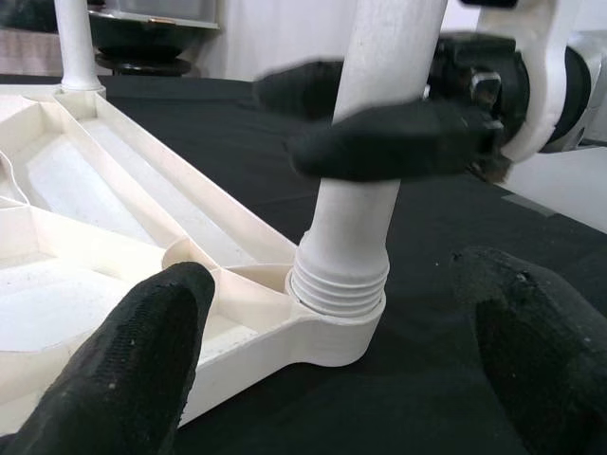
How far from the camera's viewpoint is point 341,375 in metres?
0.21

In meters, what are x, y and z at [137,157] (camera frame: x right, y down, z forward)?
(-0.174, -0.073, 0.397)

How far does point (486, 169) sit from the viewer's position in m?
0.15

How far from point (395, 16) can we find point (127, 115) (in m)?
0.49

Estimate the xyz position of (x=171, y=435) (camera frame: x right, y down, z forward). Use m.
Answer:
(-0.026, 0.040, 0.074)

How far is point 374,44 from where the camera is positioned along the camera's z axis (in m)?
0.14

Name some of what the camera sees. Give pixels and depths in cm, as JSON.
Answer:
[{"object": "threaded socket", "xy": [340, 290], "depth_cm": 18.8}]

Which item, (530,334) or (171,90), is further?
(171,90)

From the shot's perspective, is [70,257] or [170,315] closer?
[170,315]

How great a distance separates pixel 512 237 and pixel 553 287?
0.36 meters

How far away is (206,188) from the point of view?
320mm

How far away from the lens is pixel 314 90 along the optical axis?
0.19 m

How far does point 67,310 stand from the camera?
21.1 centimetres

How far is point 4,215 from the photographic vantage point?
0.23m

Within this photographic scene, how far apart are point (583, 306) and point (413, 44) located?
0.11 meters

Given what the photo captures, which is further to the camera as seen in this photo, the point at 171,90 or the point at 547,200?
the point at 171,90

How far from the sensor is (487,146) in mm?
131

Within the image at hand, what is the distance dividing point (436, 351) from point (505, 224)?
0.25 m
